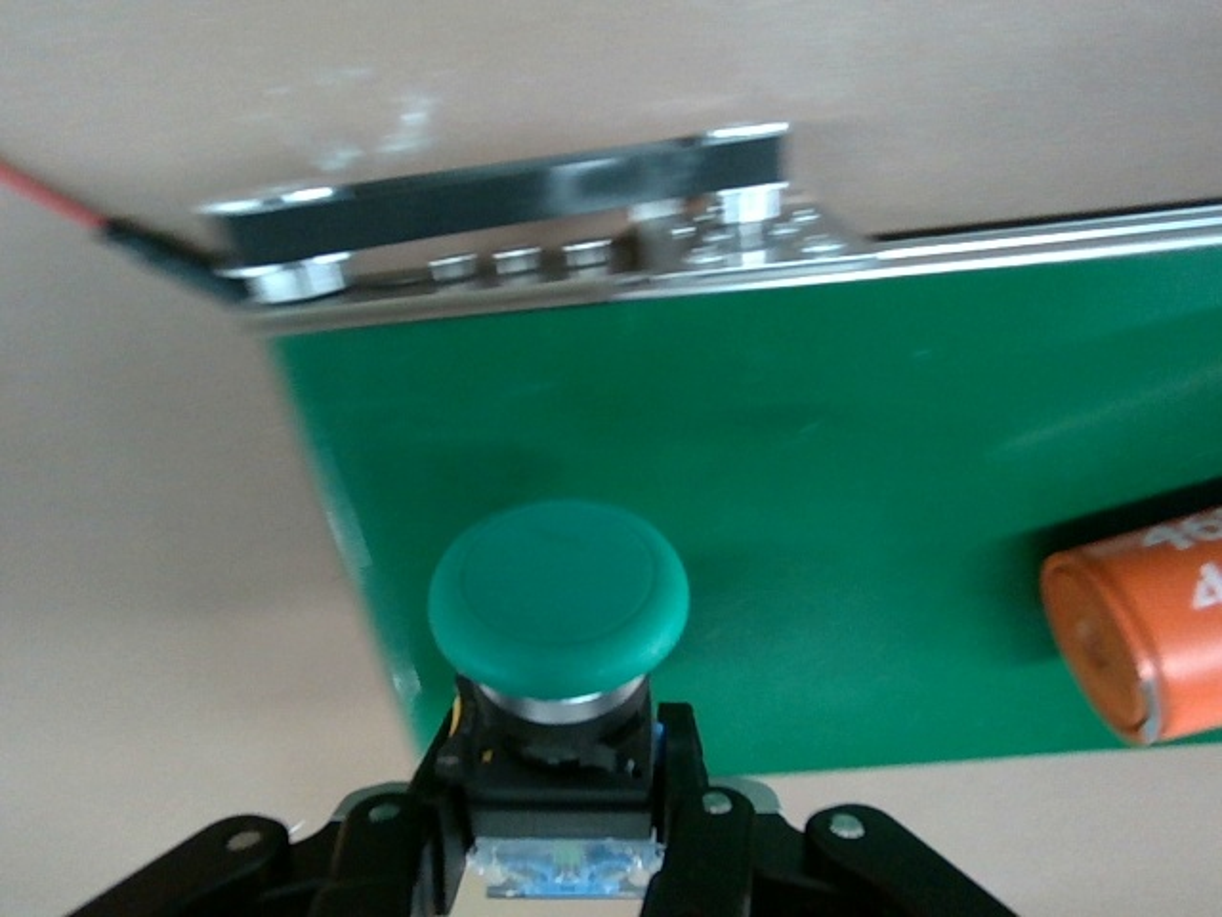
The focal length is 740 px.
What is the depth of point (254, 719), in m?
0.307
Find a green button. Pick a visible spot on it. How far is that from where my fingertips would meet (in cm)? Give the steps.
Where the fingertips would meet: at (570, 746), depth ≈ 16.4 cm
Green button: at (558, 600), depth ≈ 12.5 cm
Forward = object depth - fingertip depth = 12.5 - 16.4 = -3.9 cm
Right of the fingertips ≈ 0.0 cm
Down from the fingertips ≈ -4.0 cm
Straight-line distance = sqrt(forward^2 + right^2 + down^2) = sqrt((-3.9)^2 + 0.0^2 + (-4.0)^2) = 5.6 cm
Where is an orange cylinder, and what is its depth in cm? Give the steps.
Position in the image: (1131, 600)
Opposite edges: (1127, 535), (1184, 735)
Apparent size = sqrt((1184 - 1127)^2 + (735 - 535)^2) = 208 px
Real size ≈ 4.3 cm
Distance = focal length * real size / apparent size = 740 * 4.3 / 208 = 15.3 cm
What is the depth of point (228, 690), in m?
0.299
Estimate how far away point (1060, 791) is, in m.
0.334
